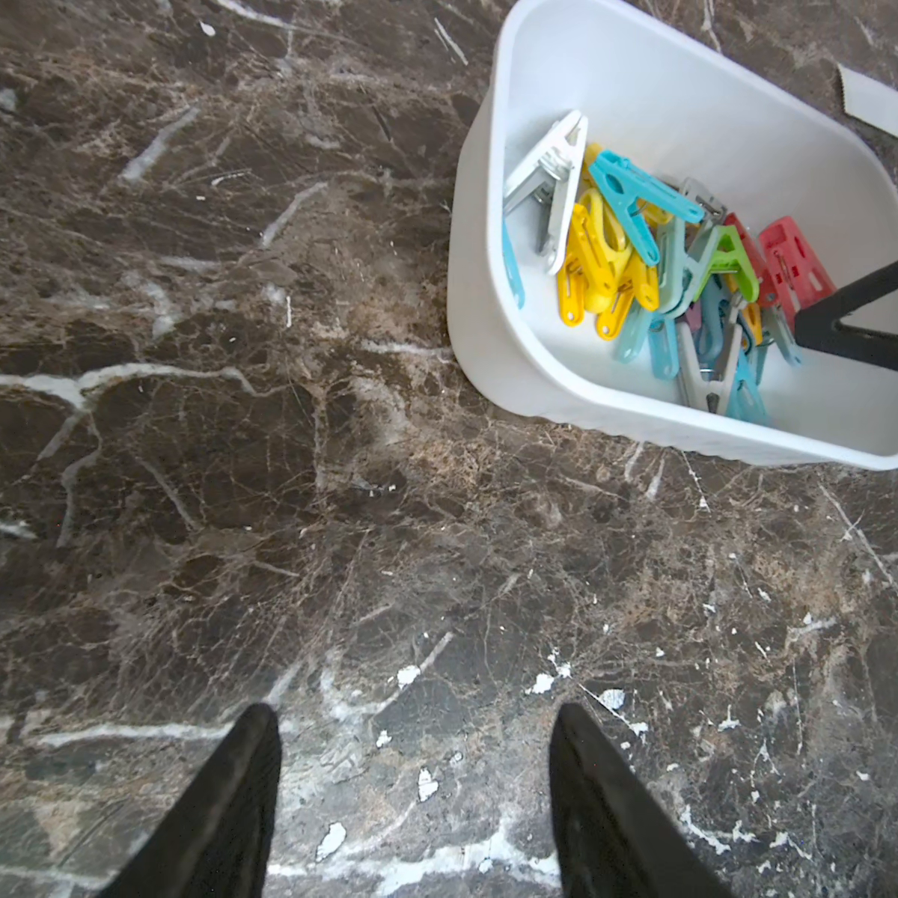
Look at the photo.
Input: Approach-axis distance from fingertips to the white storage box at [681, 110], please. Answer in cm. A rough figure will do. Answer in a sentence.
Output: The approach depth from the fingertips to the white storage box is about 22 cm.
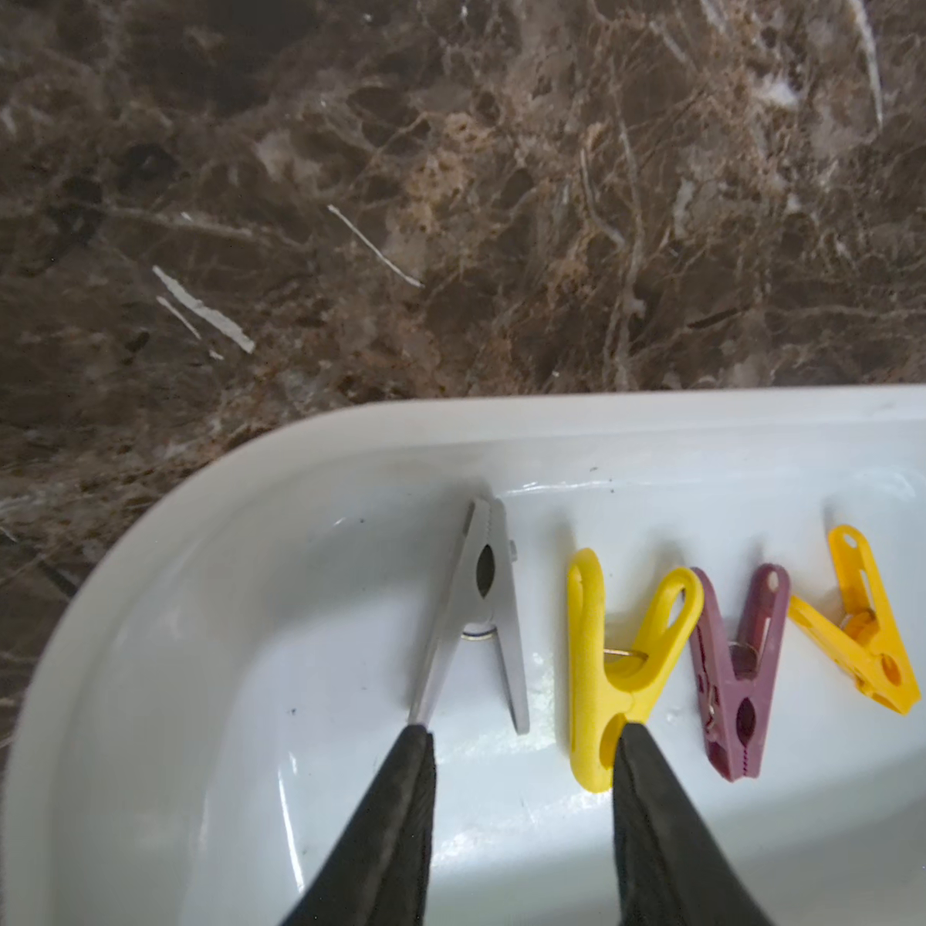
Input: Approach-axis distance from fingertips to the yellow clothespin at [865, 647], please. Answer in cm. A rough figure will do. Answer in a sentence.
Output: The approach depth from the fingertips to the yellow clothespin at [865, 647] is about 5 cm.
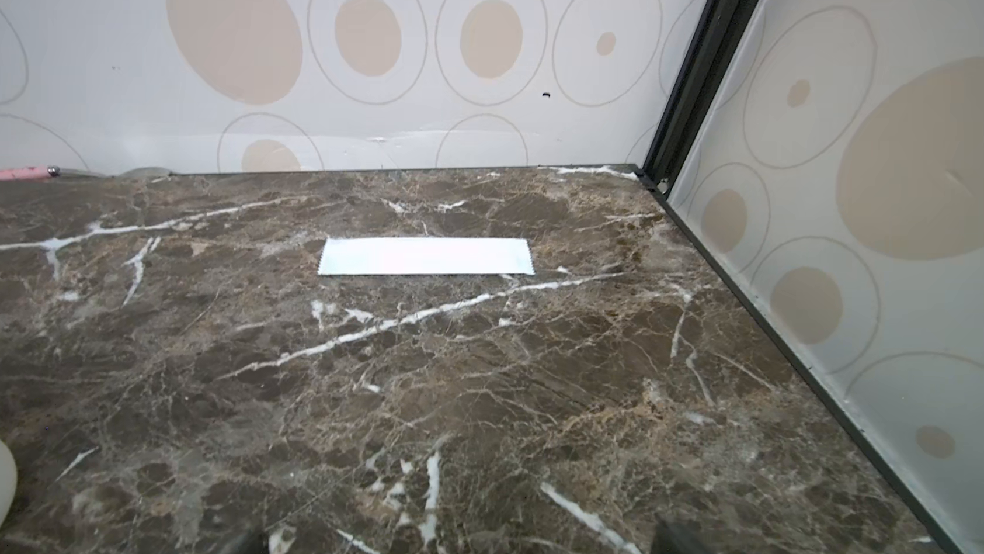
Input: Approach-axis distance from fingertips to the white paper strip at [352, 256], please. Answer in cm. A rough figure will do. Answer in a sentence.
Output: The approach depth from the fingertips to the white paper strip is about 22 cm.
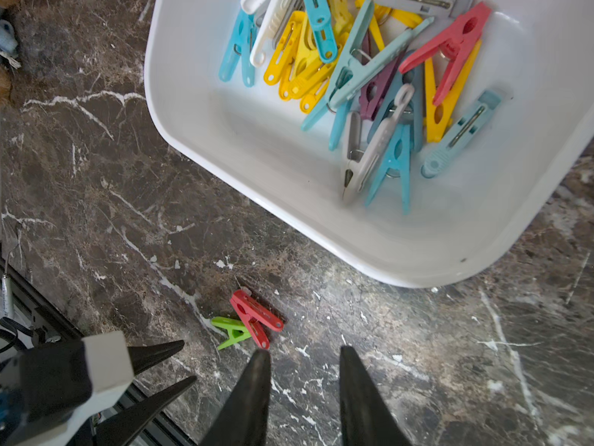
Input: Approach-axis distance from fingertips to the red clothespin at [457, 40], please. Answer in cm. A rough figure will do. Answer in a sentence.
Output: The approach depth from the fingertips to the red clothespin at [457, 40] is about 11 cm.
